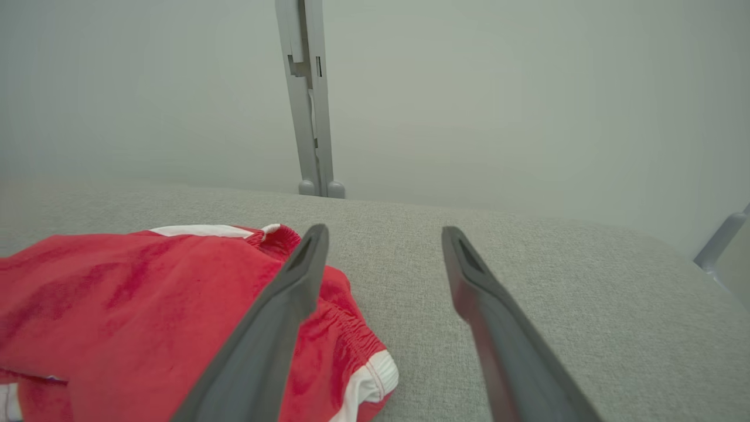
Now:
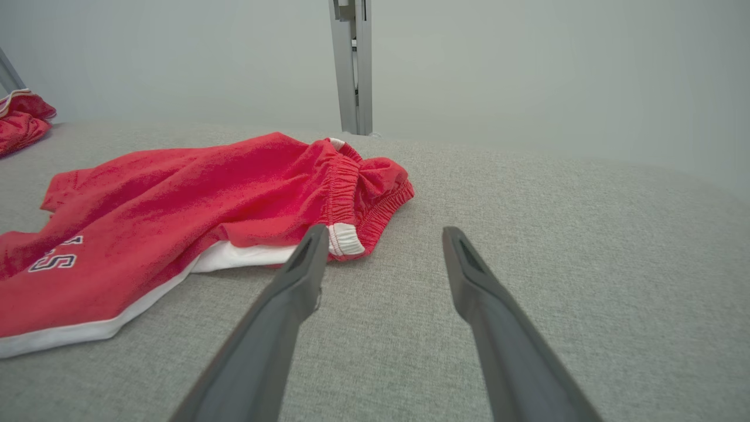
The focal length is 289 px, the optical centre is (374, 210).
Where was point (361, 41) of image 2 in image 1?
[317, 97]
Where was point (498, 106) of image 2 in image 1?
[454, 159]
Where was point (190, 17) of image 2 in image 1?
[143, 71]
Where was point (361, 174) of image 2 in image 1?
hidden
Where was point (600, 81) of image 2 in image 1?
[547, 136]
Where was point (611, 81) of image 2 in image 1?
[557, 136]
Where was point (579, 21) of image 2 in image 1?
[523, 83]
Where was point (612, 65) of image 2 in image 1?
[556, 122]
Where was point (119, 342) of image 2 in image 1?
out of view
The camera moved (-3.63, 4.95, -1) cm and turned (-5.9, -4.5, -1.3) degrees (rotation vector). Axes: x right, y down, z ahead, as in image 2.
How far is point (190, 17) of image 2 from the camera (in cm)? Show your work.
In image 1: (143, 71)
Lens distortion: too large to triangulate
Estimated depth ~ 59.6 cm
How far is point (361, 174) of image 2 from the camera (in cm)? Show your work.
In image 1: hidden, so can't triangulate
Estimated depth ~ 19.8 cm
